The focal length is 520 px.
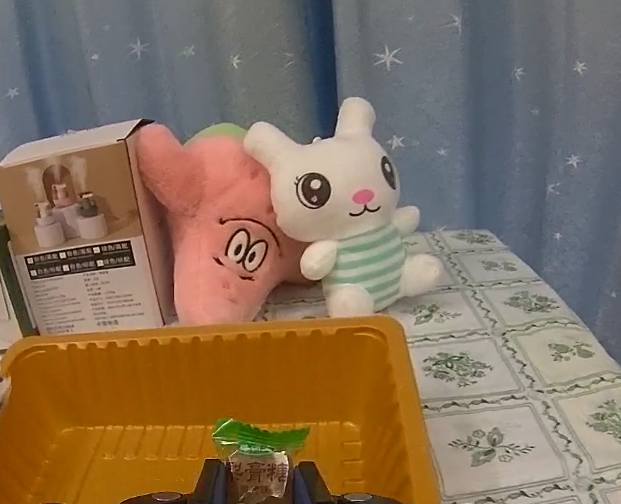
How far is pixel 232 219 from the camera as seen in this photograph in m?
0.460

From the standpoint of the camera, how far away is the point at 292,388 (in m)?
0.327

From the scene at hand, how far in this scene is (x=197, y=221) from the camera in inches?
18.26

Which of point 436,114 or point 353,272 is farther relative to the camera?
point 436,114

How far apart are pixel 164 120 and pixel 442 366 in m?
0.523

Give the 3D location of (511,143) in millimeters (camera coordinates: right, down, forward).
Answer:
(263, -150, 653)

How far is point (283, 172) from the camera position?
433mm

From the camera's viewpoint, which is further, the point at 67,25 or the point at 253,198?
the point at 67,25

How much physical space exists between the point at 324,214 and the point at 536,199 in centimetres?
39.6

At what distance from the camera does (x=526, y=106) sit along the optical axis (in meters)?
0.634

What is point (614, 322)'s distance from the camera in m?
0.708

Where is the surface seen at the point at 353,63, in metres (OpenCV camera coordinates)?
(0.052, -0.220, 0.584)

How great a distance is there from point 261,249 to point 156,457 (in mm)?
212

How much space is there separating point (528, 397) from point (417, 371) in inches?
3.45

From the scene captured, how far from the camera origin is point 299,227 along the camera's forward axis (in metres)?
0.435

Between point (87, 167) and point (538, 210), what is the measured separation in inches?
22.31

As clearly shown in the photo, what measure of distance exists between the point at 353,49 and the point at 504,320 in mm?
343

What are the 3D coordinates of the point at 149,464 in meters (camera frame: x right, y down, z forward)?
(-0.102, 0.134, 0.306)

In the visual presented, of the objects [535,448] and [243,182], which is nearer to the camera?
[535,448]

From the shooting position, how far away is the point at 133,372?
12.95 inches

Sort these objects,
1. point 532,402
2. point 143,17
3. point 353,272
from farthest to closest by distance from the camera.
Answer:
point 143,17 → point 353,272 → point 532,402

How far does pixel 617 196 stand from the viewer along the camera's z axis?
643 mm

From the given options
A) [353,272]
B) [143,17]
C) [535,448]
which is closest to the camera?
[535,448]
